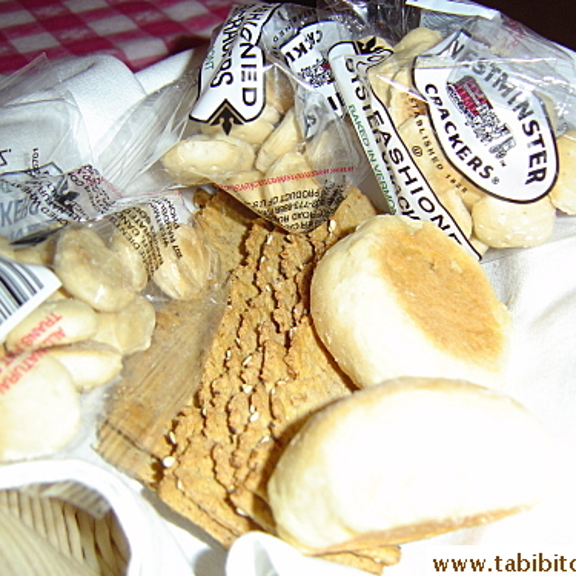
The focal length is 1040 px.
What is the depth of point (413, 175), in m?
0.288
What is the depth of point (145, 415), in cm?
26.3
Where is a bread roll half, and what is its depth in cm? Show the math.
Location: (407, 464)
Edge pixels: (269, 495), (549, 436)
Size in pixels = √((549 - 269)² + (495 - 436)²) = 286 px
Real size ≈ 6.2 cm
Depth = focal length × real size / size in pixels = 1040 × 6.2 / 286 = 22.5 cm
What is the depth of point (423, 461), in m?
0.224
